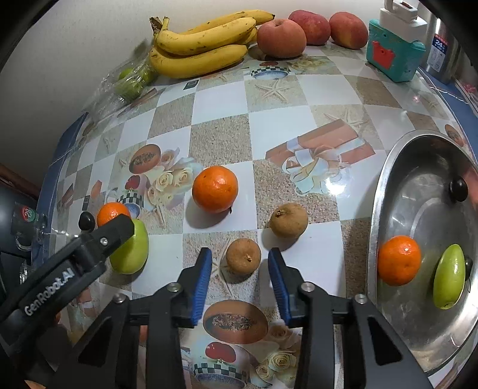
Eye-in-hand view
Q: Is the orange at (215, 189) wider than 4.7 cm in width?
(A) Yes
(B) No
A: B
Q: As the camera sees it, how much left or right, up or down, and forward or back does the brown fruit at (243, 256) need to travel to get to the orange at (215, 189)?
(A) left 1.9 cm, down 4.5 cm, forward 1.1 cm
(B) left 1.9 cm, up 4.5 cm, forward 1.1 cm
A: B
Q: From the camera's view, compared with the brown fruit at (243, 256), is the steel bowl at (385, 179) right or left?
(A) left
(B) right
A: B
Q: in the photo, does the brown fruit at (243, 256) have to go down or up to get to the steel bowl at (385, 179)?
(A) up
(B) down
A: A
